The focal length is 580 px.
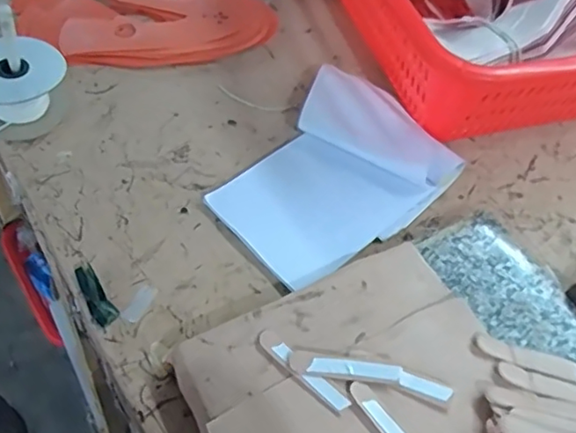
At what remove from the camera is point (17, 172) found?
0.52 metres

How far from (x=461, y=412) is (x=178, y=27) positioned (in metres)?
0.47

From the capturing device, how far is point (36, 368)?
3.621 ft

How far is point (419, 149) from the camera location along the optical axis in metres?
0.55

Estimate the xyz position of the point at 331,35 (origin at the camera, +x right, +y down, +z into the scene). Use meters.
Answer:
(0.050, -0.213, 0.680)

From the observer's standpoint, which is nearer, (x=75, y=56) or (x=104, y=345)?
(x=104, y=345)

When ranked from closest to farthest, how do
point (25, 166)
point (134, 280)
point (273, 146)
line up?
1. point (134, 280)
2. point (25, 166)
3. point (273, 146)

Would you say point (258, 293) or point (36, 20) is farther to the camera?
point (36, 20)

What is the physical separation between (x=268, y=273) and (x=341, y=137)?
149mm

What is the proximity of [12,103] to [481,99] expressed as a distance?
0.42 metres

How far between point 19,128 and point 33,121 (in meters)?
0.01

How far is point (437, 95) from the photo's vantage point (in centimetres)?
53.3

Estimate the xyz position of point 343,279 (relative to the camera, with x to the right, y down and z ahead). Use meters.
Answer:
(0.043, 0.049, 0.470)

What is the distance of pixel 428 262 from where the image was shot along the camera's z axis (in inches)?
19.40

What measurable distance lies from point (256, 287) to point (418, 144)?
0.21 metres

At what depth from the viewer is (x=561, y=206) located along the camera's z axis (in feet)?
1.87

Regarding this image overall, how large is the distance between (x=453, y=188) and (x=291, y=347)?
0.24 metres

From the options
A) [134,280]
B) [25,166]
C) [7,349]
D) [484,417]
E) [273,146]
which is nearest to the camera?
[484,417]

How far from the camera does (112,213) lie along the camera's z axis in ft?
1.64

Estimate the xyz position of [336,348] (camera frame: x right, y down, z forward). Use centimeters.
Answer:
(3.5, 9.6, 43.8)

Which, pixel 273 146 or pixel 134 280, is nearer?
pixel 134 280

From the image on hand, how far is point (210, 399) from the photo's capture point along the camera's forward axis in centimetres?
40.4

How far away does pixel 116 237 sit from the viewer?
0.49m
